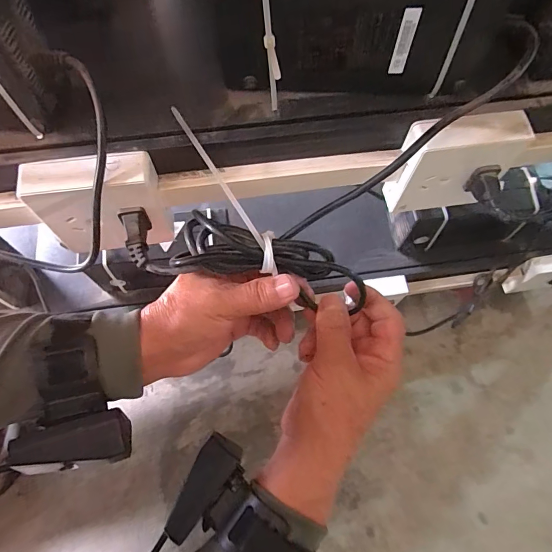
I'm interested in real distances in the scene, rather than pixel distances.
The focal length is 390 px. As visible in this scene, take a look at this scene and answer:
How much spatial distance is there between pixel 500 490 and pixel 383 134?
1.981 ft

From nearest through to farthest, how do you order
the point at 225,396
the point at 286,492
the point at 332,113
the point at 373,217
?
the point at 286,492 → the point at 332,113 → the point at 373,217 → the point at 225,396

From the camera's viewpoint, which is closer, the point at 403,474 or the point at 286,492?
the point at 286,492

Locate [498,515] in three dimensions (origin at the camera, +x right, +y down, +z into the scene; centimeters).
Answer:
(33.6, 36.2, 59.4)

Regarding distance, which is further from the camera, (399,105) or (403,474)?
(403,474)

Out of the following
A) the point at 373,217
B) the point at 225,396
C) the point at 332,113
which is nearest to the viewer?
the point at 332,113

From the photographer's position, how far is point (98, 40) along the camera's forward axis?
1.095 feet

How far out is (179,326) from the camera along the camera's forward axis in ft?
0.899

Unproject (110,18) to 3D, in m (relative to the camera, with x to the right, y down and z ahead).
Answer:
(-0.136, -0.212, 0.324)

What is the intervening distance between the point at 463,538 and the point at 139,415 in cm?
53.5

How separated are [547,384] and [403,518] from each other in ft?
1.129

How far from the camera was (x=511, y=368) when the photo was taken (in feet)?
2.249

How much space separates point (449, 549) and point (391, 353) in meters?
0.483

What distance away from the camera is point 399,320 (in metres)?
0.303

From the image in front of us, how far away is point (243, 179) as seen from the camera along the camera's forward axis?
0.968ft

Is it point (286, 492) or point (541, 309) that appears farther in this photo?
point (541, 309)

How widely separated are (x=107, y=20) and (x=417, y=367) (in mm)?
640

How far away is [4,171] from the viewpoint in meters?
0.270

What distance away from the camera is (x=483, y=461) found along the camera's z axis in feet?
2.056

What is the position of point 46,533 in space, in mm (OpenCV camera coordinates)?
(-343, 384, 586)

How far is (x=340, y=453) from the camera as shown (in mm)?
261

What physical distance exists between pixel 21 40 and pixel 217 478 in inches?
12.13

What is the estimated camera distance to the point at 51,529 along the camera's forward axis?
0.588 meters
